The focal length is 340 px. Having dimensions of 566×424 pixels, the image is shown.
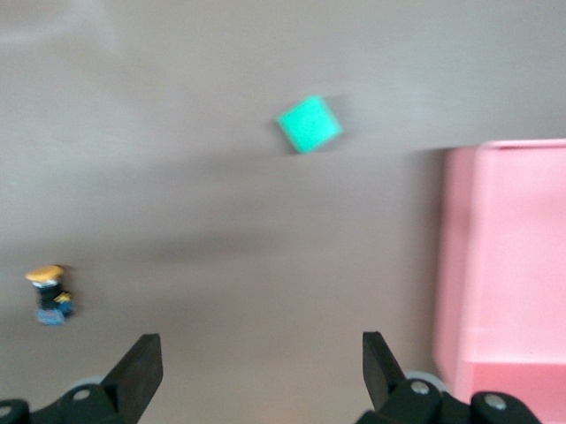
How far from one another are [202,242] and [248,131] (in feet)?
0.541

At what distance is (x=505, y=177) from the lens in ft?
1.390

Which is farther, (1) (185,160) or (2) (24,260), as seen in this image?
(2) (24,260)

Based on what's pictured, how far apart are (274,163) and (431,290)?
10.78 inches

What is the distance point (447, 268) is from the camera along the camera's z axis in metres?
0.449

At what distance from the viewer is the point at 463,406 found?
0.101 metres

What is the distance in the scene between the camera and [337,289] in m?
0.476

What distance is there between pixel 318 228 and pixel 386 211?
0.090 metres

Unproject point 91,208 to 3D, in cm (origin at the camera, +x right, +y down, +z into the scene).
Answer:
(-26.9, -0.7, 47.3)

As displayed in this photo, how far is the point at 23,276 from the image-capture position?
0.506 meters

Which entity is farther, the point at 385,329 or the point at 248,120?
the point at 385,329

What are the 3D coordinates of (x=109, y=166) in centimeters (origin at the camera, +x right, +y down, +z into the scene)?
(-23.7, -6.3, 45.8)

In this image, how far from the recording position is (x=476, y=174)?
34.8 cm

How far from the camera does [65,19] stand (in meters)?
0.419

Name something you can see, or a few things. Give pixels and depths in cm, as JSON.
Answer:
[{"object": "button", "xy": [50, 296], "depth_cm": 47.9}]

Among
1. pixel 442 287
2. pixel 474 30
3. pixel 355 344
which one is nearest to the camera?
pixel 474 30

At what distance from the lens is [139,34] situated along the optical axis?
41.7 centimetres

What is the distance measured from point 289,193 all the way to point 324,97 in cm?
12.7
